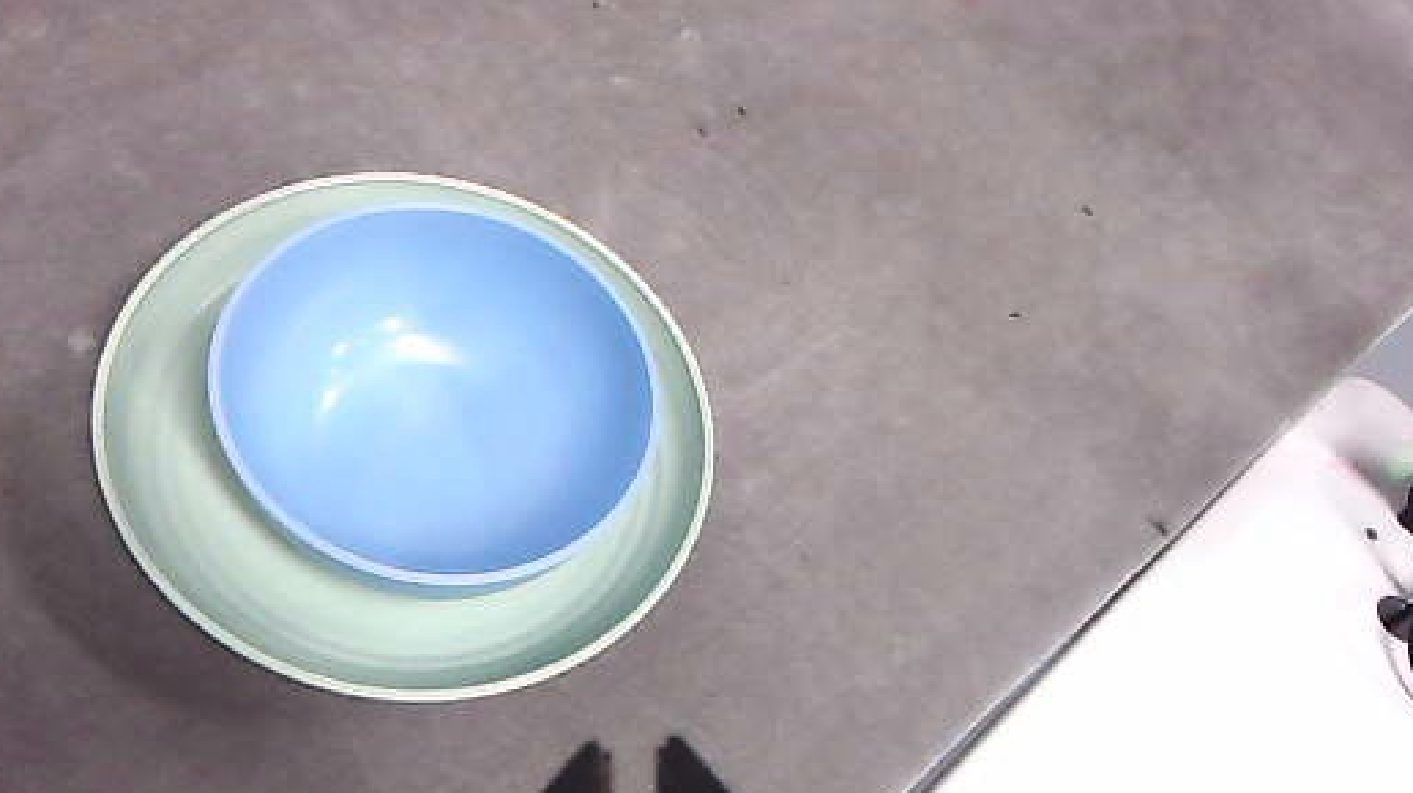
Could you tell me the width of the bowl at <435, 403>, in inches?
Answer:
Roughly 5.5 inches
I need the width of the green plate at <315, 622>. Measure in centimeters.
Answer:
Roughly 19.9 centimeters
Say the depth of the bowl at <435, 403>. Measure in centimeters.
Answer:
Roughly 43.3 centimeters
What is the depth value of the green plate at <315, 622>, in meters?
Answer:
Roughly 0.379 meters
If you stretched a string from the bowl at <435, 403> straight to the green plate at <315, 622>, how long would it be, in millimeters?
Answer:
Roughly 93 millimeters
